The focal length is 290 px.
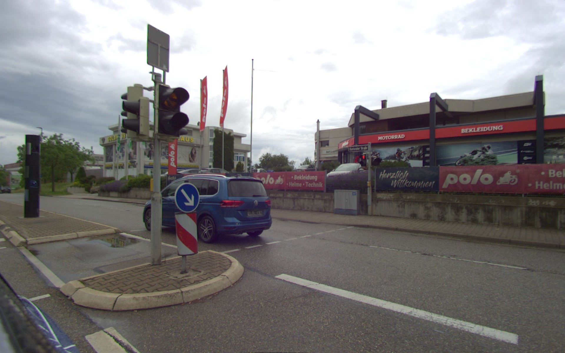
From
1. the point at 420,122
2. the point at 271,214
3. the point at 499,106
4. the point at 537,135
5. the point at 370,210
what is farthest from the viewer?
the point at 420,122

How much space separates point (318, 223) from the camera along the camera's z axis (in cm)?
1188

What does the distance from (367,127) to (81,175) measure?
56.4 meters

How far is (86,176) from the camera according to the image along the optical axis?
60515 mm

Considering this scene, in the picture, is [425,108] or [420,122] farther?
[420,122]

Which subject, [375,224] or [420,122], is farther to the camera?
[420,122]

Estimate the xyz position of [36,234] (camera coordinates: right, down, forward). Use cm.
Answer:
(-623, 147, 756)

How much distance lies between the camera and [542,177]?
9328 mm

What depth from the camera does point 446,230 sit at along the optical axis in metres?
9.30

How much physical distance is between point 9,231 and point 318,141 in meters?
37.3

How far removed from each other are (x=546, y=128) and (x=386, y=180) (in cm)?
1755

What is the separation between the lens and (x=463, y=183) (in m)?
10.7

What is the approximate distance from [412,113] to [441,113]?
114 inches

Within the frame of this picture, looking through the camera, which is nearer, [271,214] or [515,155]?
[271,214]

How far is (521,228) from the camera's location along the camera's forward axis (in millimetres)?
9355

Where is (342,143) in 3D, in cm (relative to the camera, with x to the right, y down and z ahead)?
(767, -368, 3495)

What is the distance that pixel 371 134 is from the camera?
2973cm

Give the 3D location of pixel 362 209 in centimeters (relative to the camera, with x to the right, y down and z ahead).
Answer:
(374, 146, 1295)

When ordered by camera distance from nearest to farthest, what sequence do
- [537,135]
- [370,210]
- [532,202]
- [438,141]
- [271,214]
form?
[271,214], [532,202], [370,210], [537,135], [438,141]

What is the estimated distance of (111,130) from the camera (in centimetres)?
5974

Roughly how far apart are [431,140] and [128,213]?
2443cm

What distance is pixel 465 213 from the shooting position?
10449mm

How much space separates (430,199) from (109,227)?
1143 centimetres
